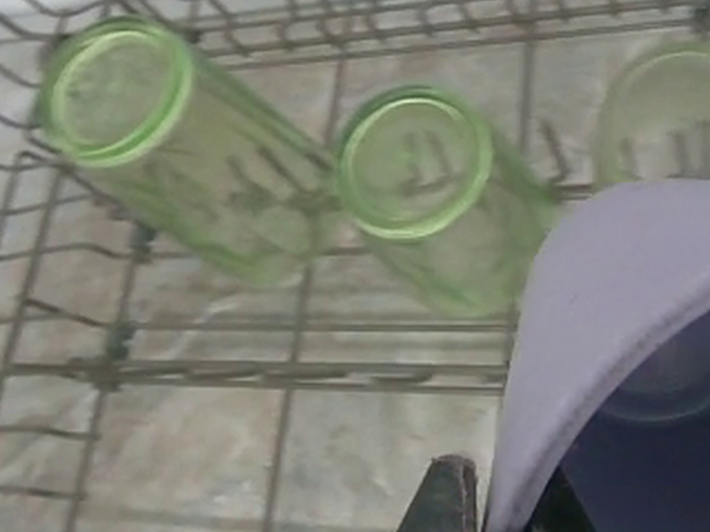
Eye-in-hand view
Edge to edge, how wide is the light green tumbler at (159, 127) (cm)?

6.8 centimetres wide.

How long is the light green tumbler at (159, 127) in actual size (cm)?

Around 15.1 centimetres, longest side.

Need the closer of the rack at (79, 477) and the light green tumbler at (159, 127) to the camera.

The light green tumbler, I think.

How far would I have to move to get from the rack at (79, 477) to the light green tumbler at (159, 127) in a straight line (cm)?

25.1 centimetres

